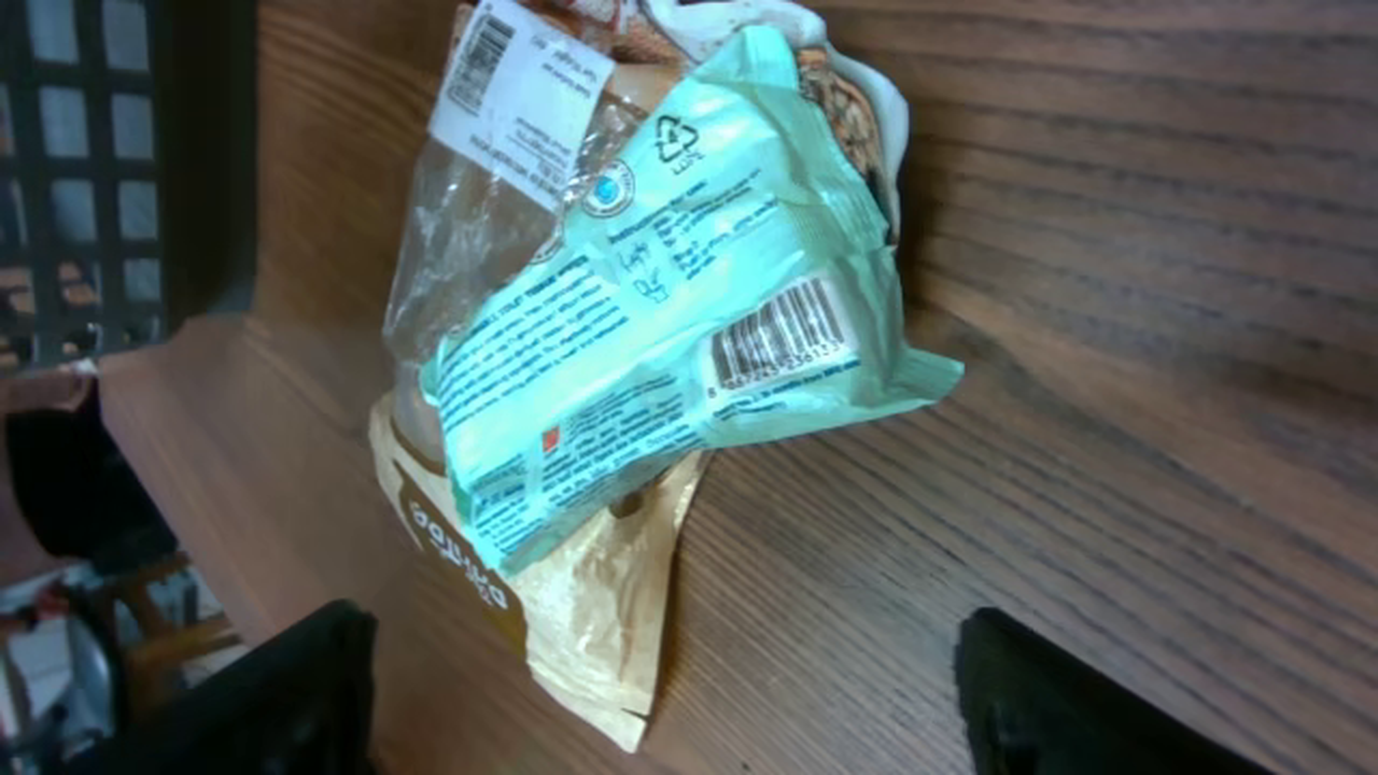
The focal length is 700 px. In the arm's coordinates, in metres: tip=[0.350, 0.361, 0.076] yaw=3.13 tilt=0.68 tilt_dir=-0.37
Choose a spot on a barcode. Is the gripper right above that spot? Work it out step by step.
Barcode: at (786, 334)
Spot straight below the gripper: (904, 478)
Gap right in the picture: about -0.009 m
Gap up in the picture: about 0.037 m
Picture right, in the arm's axes = (cos(yaw), sin(yaw)) = (cos(3.13), sin(3.13)) = (-1.000, 0.012)
Picture up, in the arm's axes = (-sin(yaw), cos(yaw)) = (-0.012, -1.000)
Move = gap right * picture right + gap up * picture up = -0.009 * (-1.000, 0.012) + 0.037 * (-0.012, -1.000) = (0.009, -0.037) m
New position = tip + move = (0.350, 0.361) + (0.009, -0.037) = (0.359, 0.324) m
Distance to move = sqrt(0.009^2 + (-0.037)^2) = 0.038 m
Lined up (within 0.02 m)? 0.038 >= 0.02, so no
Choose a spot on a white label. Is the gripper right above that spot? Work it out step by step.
White label: at (528, 76)
Spot straight below the gripper: (904, 478)
Gap right in the picture: about -0.086 m
Gap up in the picture: about 0.092 m
Picture right, in the arm's axes = (cos(yaw), sin(yaw)) = (cos(3.13), sin(3.13)) = (-1.000, 0.012)
Picture up, in the arm's axes = (-sin(yaw), cos(yaw)) = (-0.012, -1.000)
Move = gap right * picture right + gap up * picture up = -0.086 * (-1.000, 0.012) + 0.092 * (-0.012, -1.000) = (0.085, -0.093) m
New position = tip + move = (0.350, 0.361) + (0.085, -0.093) = (0.435, 0.268) m
Distance to move = sqrt(0.085^2 + (-0.093)^2) = 0.126 m
Lined up (within 0.02 m)? 0.126 >= 0.02, so no
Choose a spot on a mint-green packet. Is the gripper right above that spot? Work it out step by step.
Mint-green packet: at (692, 330)
Spot straight below the gripper: (904, 478)
Gap right in the picture: about -0.032 m
Gap up in the picture: about 0.036 m
Picture right, in the arm's axes = (cos(yaw), sin(yaw)) = (cos(3.13), sin(3.13)) = (-1.000, 0.012)
Picture up, in the arm's axes = (-sin(yaw), cos(yaw)) = (-0.012, -1.000)
Move = gap right * picture right + gap up * picture up = -0.032 * (-1.000, 0.012) + 0.036 * (-0.012, -1.000) = (0.032, -0.036) m
New position = tip + move = (0.350, 0.361) + (0.032, -0.036) = (0.382, 0.325) m
Distance to move = sqrt(0.032^2 + (-0.036)^2) = 0.048 m
Lined up (within 0.02 m)? 0.048 >= 0.02, so no
